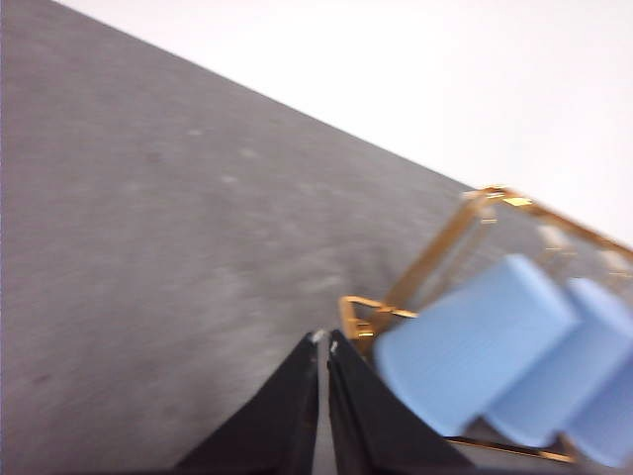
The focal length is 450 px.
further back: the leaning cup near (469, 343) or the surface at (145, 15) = surface at (145, 15)
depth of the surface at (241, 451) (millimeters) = 71
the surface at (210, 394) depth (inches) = 11.4
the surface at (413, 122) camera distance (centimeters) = 76.3
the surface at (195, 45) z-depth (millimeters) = 656
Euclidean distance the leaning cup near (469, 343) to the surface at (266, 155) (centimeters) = 36.8
